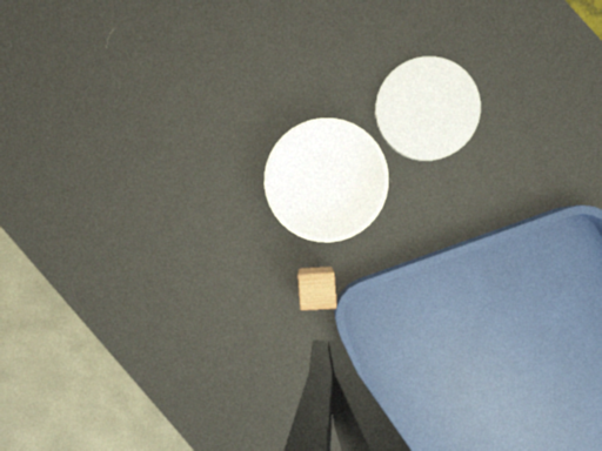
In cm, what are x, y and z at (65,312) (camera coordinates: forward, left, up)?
(60.7, 52.6, -19.6)

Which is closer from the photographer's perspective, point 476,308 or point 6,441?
point 476,308

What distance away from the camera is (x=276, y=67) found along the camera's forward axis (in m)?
0.266

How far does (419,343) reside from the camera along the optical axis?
0.860 feet

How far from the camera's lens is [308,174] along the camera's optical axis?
263mm

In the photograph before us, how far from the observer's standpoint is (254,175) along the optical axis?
269mm

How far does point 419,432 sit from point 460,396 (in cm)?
5.3

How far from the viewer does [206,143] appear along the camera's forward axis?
27.0 centimetres

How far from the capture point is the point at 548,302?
257 mm

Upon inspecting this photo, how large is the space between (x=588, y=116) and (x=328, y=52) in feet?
0.829

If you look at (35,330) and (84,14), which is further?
(35,330)

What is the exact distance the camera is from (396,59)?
0.860 ft

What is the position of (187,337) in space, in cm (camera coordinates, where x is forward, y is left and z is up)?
(27.4, 11.4, -11.3)

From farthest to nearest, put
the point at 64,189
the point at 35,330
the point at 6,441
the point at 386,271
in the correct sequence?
the point at 35,330, the point at 6,441, the point at 64,189, the point at 386,271

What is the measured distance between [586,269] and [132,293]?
44.0 cm

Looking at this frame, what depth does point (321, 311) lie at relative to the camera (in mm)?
268

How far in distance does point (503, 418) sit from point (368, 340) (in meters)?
0.148

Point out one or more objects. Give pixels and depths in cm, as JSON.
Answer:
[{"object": "cube", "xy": [316, 288], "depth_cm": 23.7}, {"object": "tray", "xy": [488, 338], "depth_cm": 26.0}, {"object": "coaster", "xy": [427, 108], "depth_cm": 25.8}, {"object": "bowl", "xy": [326, 180], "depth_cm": 26.2}]
